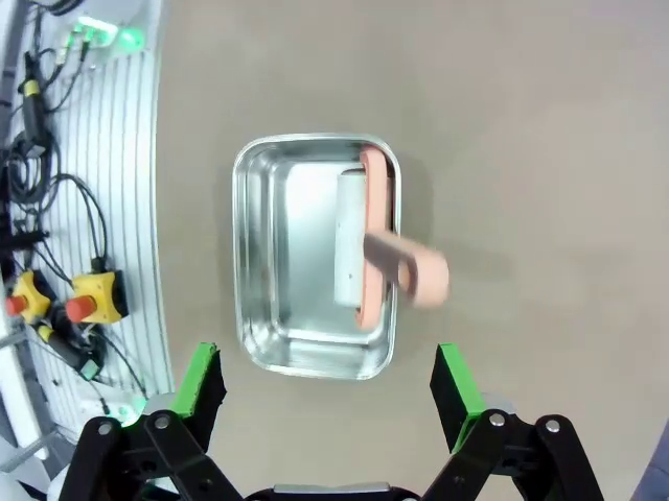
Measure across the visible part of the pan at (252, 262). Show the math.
True span ≈ 18.8 cm
Edges: (316, 134), (316, 377)
Span in the image = 377 - 134 = 243 px
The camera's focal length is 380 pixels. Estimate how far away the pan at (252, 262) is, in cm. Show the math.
Depth = focal length × true span / span in the image = 380 × 18.8 / 243 = 29.4 cm
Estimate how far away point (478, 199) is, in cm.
30.4
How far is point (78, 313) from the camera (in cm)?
47.2
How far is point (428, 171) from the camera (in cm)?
30.8
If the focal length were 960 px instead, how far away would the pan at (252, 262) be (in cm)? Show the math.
Depth = focal length × true span / span in the image = 960 × 18.8 / 243 = 74.3 cm
